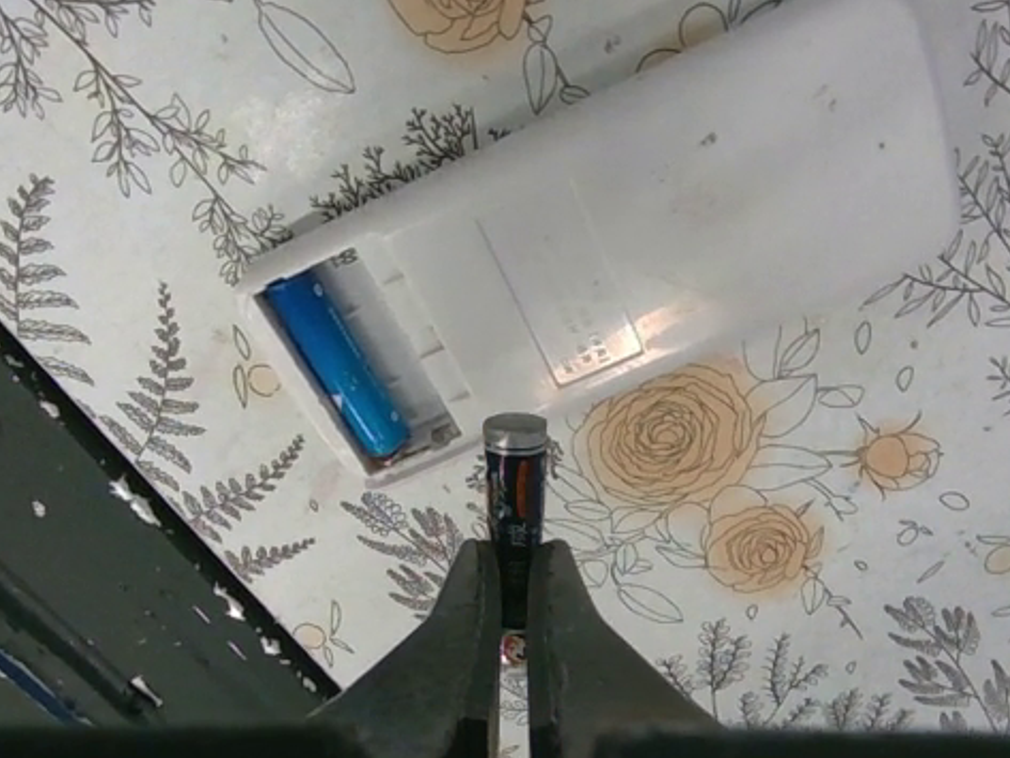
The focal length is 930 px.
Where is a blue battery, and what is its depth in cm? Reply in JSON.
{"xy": [302, 304], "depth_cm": 17.6}
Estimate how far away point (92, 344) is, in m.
0.192
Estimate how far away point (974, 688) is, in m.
0.261
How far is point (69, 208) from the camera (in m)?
0.177
